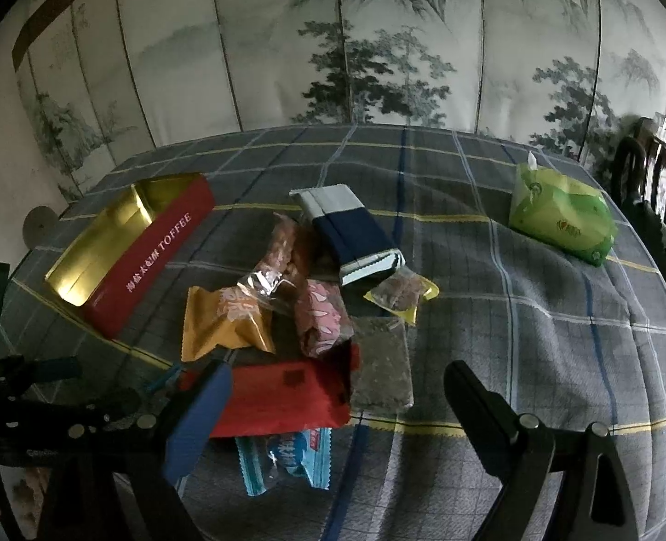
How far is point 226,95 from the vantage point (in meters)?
1.00

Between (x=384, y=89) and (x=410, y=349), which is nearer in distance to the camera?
(x=410, y=349)

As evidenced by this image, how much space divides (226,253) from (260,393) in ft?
0.56

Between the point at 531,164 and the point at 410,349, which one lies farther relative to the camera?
the point at 531,164

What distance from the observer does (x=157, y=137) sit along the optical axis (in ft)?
3.70

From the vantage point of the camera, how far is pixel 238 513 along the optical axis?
11.8cm

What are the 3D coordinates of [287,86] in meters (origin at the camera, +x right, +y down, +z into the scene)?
(-0.180, -0.729, 0.935)

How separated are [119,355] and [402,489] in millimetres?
261

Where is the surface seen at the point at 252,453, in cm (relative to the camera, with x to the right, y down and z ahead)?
(-4.7, 10.6, 13.5)

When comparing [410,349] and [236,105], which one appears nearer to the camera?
[410,349]

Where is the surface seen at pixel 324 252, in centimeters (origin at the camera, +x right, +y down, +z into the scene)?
(-0.8, -1.6, 25.4)

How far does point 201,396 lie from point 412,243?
0.24 m

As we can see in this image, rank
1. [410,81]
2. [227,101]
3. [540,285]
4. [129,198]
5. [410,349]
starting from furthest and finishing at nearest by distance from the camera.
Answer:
[227,101], [410,81], [129,198], [540,285], [410,349]

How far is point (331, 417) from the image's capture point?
143 mm

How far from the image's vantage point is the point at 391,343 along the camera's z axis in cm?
17.0

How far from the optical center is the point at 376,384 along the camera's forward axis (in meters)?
0.15

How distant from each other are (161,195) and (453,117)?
3.382 feet

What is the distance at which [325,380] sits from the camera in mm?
169

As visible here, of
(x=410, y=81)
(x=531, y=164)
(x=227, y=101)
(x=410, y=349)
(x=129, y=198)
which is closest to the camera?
(x=410, y=349)

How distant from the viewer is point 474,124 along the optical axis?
920 millimetres

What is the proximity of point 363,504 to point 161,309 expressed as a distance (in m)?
0.24

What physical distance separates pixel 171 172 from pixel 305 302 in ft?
1.67

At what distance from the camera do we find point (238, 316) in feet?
0.63
